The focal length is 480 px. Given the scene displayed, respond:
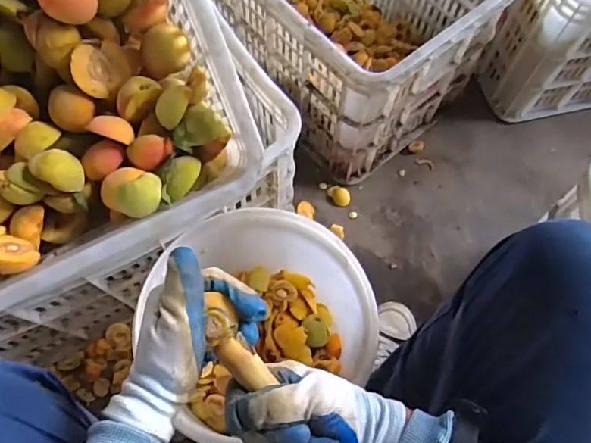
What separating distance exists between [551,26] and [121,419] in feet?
2.635

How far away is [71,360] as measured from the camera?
0.734 m

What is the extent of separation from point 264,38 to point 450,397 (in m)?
0.611

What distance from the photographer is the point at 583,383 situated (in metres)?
0.361

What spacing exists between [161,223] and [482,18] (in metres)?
0.542

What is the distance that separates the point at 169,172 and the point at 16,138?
15.4 centimetres

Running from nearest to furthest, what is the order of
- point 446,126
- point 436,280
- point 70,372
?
point 70,372 < point 436,280 < point 446,126

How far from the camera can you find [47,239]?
1.651 ft

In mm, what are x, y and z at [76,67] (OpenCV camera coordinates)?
(-212, -150, 481)

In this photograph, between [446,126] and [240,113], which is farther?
[446,126]

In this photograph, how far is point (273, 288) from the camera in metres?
0.695

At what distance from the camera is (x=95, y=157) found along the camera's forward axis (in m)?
0.496

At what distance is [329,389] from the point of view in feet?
1.159

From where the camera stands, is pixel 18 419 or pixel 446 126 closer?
pixel 18 419

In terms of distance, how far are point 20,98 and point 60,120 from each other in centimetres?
4.8

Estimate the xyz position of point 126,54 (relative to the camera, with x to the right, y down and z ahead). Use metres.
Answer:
(-0.174, -0.173, 0.512)

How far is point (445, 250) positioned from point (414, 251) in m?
0.053

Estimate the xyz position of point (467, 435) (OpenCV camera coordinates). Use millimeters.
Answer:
(127, 158, 351)

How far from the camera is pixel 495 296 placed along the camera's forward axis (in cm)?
38.2

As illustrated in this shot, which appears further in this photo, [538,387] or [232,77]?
[232,77]

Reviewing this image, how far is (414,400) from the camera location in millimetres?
496

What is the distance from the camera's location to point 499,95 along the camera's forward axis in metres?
0.920

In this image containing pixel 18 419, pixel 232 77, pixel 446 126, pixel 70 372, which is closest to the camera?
pixel 18 419
